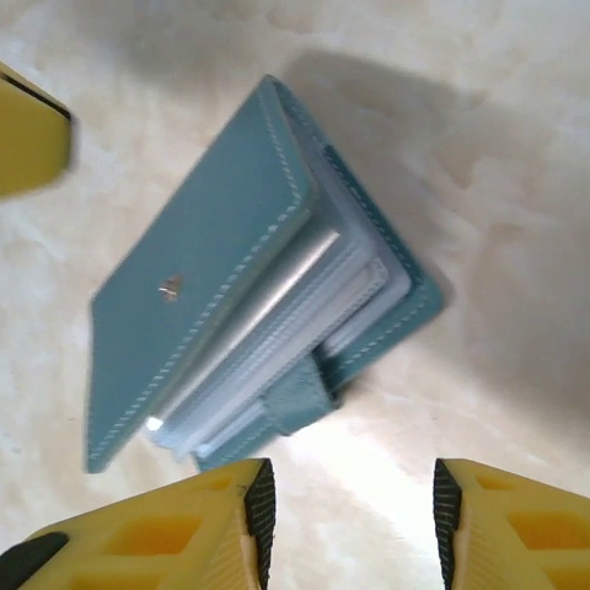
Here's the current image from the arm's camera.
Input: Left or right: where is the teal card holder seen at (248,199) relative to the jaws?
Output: left
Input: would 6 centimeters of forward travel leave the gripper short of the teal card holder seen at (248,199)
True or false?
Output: false
